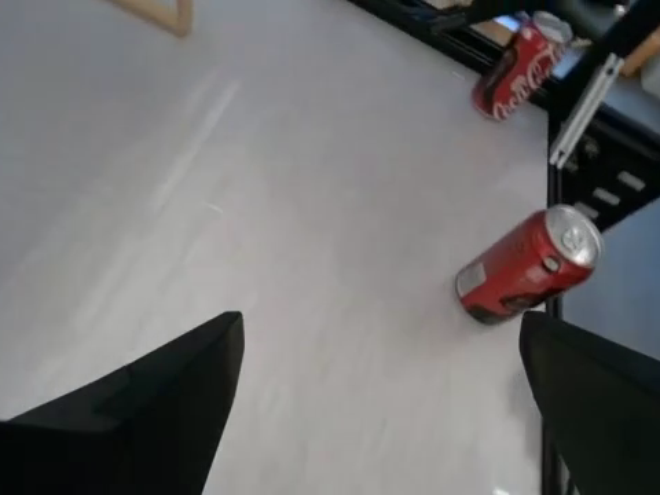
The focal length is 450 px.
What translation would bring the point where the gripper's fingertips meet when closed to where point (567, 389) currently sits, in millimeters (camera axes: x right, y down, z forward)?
(34, 8, -24)

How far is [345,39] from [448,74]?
15.3 centimetres

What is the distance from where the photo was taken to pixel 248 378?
326 millimetres

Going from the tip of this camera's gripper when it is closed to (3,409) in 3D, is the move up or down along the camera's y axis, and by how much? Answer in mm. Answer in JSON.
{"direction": "down", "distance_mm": 78}

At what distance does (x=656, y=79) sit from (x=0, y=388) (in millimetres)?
3606

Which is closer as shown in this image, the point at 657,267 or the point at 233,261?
the point at 233,261

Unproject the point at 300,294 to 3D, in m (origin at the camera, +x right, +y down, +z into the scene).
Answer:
(-0.025, 0.040, 0.373)

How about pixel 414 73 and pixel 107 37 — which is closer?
pixel 107 37

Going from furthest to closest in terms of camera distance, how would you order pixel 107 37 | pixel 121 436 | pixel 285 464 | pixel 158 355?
1. pixel 107 37
2. pixel 285 464
3. pixel 158 355
4. pixel 121 436

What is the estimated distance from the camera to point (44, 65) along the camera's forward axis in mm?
398

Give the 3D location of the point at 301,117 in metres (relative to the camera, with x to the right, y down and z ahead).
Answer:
(-0.030, -0.138, 0.475)

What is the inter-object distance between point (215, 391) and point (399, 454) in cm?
29.0

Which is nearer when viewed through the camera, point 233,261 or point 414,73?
point 233,261

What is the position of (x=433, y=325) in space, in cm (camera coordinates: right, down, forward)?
(9.5, 7.1, 40.3)

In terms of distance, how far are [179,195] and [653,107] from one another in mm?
3368

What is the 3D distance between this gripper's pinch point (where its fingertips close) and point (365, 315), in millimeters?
278

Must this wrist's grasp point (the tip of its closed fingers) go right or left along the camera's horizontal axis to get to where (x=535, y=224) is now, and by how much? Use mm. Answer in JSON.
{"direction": "right", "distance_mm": 146}

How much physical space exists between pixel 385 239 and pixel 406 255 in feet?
0.081

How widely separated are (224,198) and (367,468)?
0.813 feet

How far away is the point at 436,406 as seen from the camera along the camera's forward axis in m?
0.366

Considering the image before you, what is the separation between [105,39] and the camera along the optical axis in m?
0.436

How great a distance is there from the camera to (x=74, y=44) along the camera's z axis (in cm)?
42.1

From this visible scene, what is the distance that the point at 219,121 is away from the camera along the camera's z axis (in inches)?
17.08

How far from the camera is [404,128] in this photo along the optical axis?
52.4 centimetres

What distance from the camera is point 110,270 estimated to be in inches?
13.00

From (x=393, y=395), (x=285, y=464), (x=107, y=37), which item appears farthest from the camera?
(x=107, y=37)

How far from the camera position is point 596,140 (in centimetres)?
66.9
